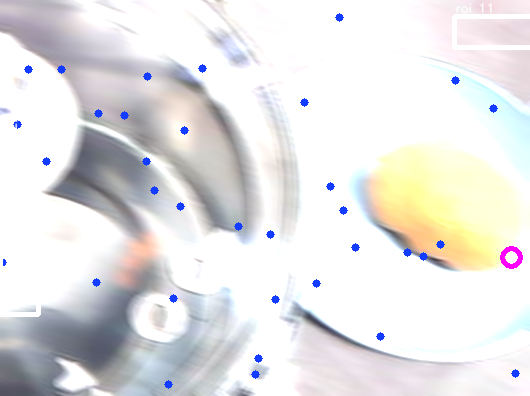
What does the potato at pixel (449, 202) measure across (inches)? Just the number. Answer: 2.5
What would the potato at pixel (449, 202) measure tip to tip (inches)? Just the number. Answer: 3.7
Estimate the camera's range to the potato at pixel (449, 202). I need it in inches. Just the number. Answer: 17.3
